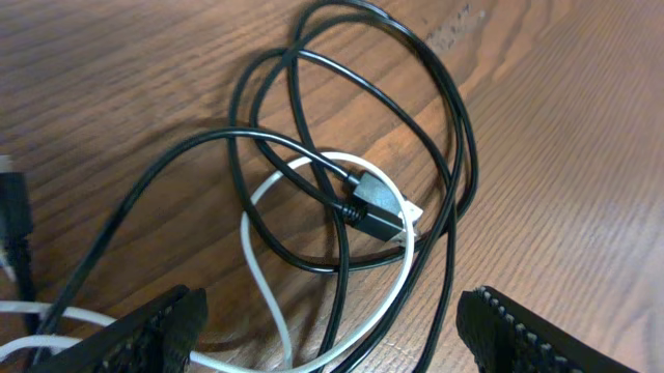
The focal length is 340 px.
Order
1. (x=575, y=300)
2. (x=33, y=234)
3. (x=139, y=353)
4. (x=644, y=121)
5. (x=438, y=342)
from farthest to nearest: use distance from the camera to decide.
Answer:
(x=644, y=121), (x=575, y=300), (x=438, y=342), (x=33, y=234), (x=139, y=353)

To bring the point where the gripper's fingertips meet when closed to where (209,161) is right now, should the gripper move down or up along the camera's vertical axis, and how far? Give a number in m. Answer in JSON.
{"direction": "up", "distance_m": 0.046}

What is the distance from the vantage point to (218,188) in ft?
0.497

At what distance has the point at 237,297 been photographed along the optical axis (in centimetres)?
14.1

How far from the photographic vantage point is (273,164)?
158 millimetres

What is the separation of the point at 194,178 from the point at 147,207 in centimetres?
2.2

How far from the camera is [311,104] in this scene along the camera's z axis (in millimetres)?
179

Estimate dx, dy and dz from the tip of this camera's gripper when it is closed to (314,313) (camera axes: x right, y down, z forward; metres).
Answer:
(-0.008, 0.023, 0.055)

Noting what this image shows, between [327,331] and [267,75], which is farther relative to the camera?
[267,75]

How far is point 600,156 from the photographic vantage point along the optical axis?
0.248 meters

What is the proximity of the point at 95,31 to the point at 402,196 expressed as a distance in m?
0.164

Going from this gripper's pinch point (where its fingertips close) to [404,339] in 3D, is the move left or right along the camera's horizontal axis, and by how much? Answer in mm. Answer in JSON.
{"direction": "right", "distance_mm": 34}

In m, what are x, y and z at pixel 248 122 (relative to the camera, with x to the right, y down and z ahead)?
(-0.042, -0.031, 0.165)

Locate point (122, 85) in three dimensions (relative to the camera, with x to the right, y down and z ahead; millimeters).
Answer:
(-95, -46, 150)

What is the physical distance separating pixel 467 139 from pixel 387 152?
0.187 feet

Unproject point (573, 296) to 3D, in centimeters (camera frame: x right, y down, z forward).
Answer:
(14.5, 6.7, 20.2)

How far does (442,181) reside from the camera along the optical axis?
19.3 cm

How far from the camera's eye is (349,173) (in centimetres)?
16.7

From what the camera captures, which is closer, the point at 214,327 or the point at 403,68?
the point at 214,327

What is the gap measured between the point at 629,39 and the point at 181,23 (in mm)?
382

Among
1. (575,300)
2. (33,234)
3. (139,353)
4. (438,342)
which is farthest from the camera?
(575,300)

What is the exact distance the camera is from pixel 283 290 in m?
0.148

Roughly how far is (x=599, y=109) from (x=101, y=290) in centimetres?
34.3

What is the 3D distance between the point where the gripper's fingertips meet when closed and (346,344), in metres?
0.057

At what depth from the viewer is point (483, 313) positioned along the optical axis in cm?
8.7

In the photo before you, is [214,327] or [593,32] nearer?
[214,327]

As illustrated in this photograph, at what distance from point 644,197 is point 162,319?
0.325m
